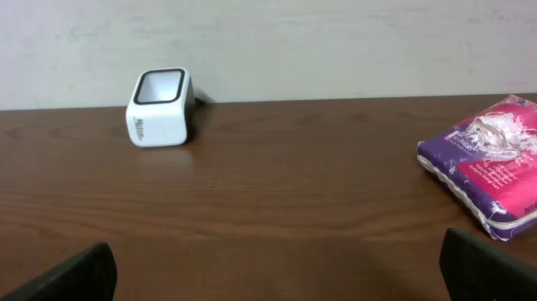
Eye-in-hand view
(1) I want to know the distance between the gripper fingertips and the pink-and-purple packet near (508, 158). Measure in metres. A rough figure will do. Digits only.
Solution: 0.30
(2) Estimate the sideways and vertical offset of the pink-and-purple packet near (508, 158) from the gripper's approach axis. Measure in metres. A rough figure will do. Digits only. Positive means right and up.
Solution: 0.22, -0.06
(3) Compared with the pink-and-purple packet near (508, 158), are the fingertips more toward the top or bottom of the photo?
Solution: bottom
